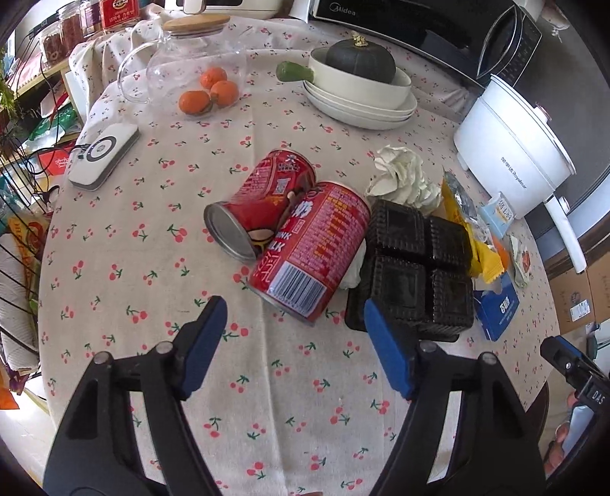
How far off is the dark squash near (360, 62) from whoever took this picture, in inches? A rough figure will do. roughly 9 in
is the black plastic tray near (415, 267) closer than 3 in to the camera no
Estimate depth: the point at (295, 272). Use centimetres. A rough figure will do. roughly 13 cm
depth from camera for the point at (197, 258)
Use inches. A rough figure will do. roughly 7 in
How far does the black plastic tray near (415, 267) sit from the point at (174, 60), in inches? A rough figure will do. roughly 17 in
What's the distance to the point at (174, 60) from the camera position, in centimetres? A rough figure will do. roughly 26 cm
